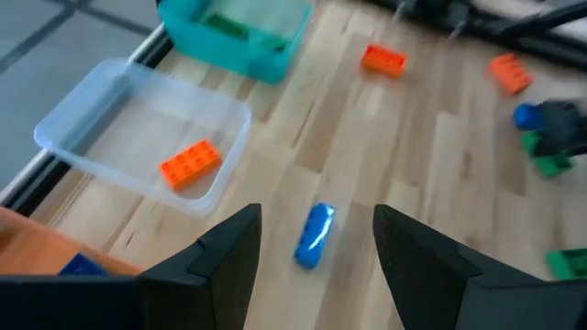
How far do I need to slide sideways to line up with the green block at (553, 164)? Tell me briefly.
33.7 centimeters to the right, approximately.
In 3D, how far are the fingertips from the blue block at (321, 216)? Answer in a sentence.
The blue block at (321, 216) is 20.8 centimeters away.
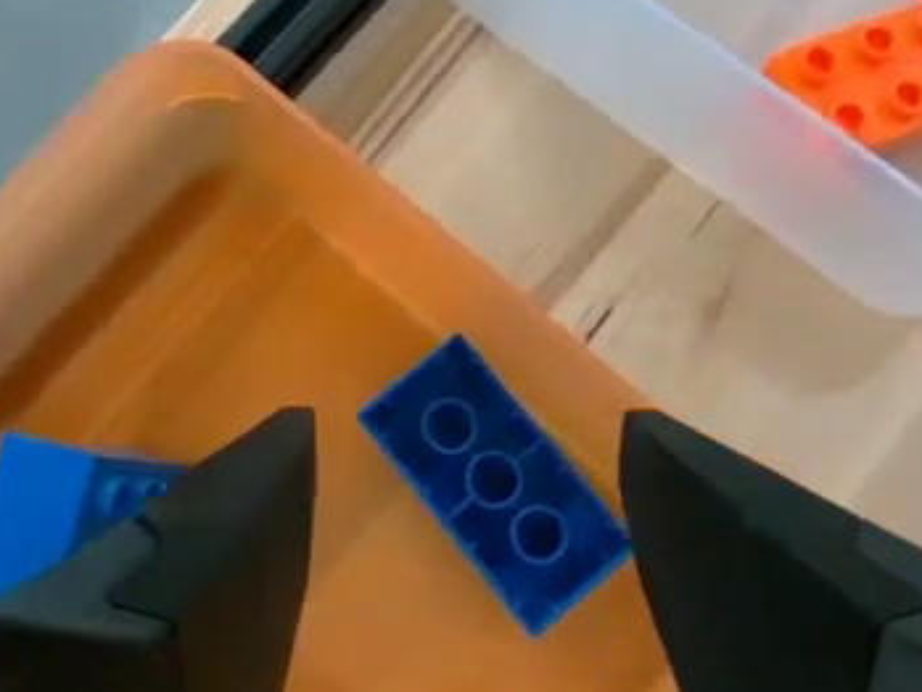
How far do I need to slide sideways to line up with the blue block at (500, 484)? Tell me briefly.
1.2 centimeters to the right, approximately.
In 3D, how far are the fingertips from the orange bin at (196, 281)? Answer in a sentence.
The orange bin is 14.5 centimeters away.
